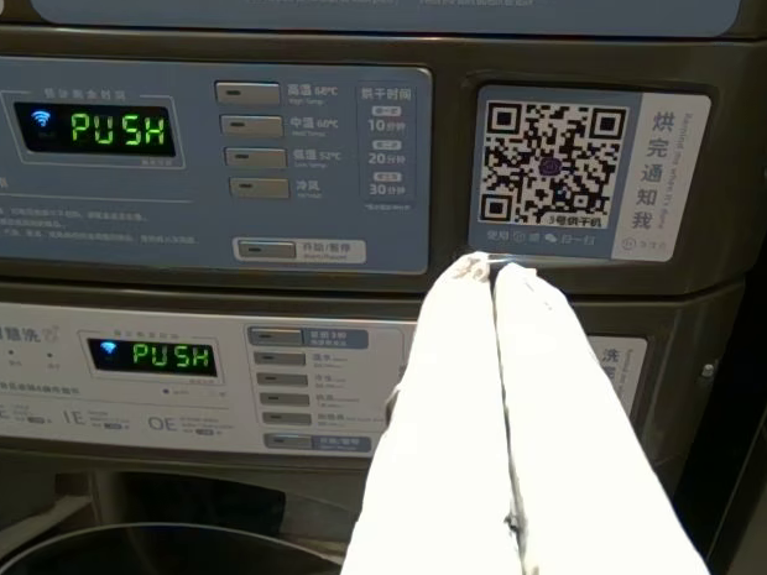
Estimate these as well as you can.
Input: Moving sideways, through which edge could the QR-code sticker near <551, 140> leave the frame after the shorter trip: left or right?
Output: Right
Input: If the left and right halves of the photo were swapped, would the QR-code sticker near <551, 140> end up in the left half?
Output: Yes
